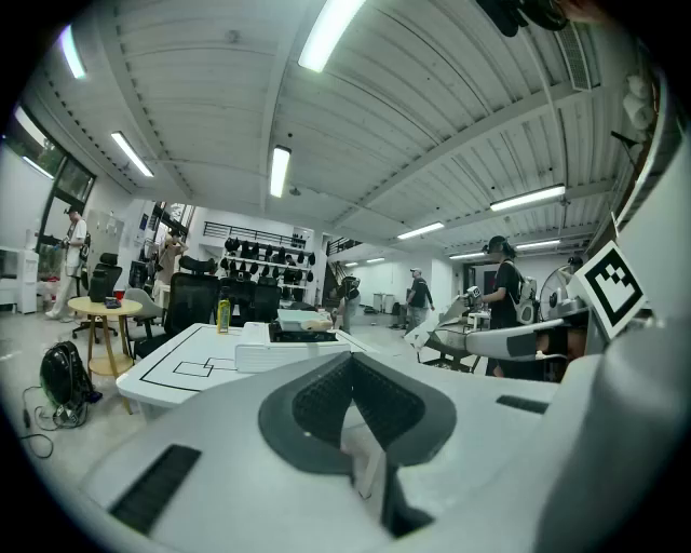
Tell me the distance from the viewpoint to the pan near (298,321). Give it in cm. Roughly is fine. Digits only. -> 45
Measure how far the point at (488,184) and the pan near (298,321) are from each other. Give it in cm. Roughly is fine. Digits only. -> 313
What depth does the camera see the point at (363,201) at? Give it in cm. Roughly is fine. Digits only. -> 302
